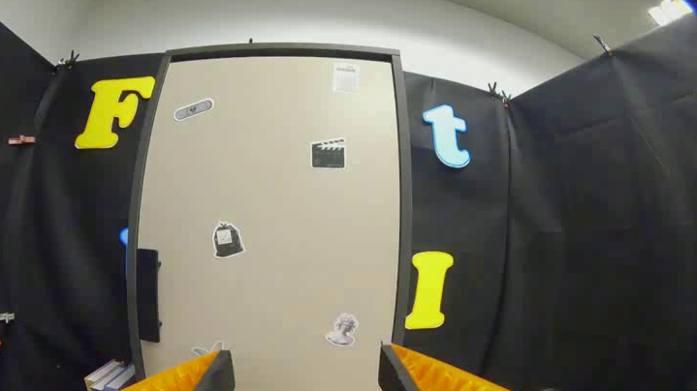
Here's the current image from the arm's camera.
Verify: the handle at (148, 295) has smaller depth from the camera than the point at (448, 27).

Yes.

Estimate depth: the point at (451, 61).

127.7 cm.

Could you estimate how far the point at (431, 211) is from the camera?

79.6 cm.

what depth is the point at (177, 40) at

92.2 cm.

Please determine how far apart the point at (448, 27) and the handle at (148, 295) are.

158.9 cm.

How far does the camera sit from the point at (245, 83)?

42.1 cm.

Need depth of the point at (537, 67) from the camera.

134.4 cm.

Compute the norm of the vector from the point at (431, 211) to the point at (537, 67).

132.1 cm.

